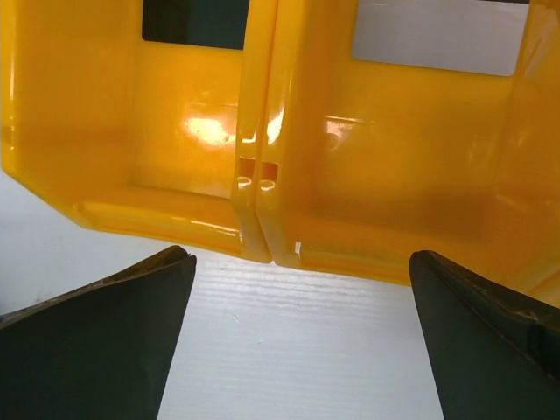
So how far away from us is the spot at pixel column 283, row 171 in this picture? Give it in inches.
approximately 5.8 in
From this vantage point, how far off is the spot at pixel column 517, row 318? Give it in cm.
approximately 7.3 cm
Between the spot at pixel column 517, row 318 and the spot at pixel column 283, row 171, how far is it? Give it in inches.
approximately 3.8 in
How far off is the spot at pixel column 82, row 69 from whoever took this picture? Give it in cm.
approximately 20.2 cm
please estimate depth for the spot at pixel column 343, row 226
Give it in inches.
approximately 8.2 in
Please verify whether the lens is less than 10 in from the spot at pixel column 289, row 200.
yes
